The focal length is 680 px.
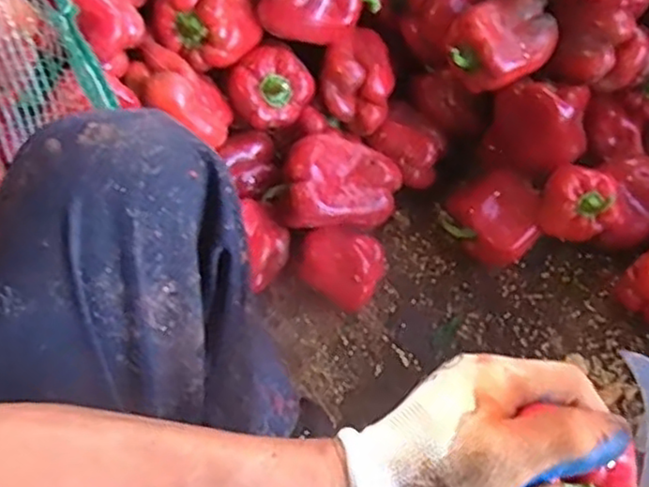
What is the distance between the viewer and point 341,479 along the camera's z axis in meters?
0.313

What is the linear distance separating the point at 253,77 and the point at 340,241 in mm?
191

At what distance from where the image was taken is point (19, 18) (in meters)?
0.498

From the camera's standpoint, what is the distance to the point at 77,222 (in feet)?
1.121

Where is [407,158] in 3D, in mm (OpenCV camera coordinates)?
(94, -96, 754)

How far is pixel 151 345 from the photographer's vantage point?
36.1 cm

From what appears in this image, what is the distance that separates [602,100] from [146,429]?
62.2cm

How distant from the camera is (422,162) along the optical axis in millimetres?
753

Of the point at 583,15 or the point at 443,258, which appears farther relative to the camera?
the point at 443,258

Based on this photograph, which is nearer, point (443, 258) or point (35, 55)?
point (35, 55)

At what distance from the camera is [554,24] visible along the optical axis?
2.264 feet

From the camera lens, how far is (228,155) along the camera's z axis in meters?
0.723

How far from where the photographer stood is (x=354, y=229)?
714 millimetres

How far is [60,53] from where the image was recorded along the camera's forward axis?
515 millimetres

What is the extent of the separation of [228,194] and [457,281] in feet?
1.455

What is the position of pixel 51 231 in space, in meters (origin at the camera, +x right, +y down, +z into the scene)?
(-0.134, -0.006, 0.344)

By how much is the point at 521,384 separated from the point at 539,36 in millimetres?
466

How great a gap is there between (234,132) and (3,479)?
48.7 cm

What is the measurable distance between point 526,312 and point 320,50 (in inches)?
14.42

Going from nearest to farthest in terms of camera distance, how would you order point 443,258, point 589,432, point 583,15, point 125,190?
point 589,432 < point 125,190 < point 583,15 < point 443,258

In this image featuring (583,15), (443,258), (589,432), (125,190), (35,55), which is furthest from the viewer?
(443,258)

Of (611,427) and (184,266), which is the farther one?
(184,266)

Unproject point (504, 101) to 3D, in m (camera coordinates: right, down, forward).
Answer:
(0.188, -0.148, 0.695)
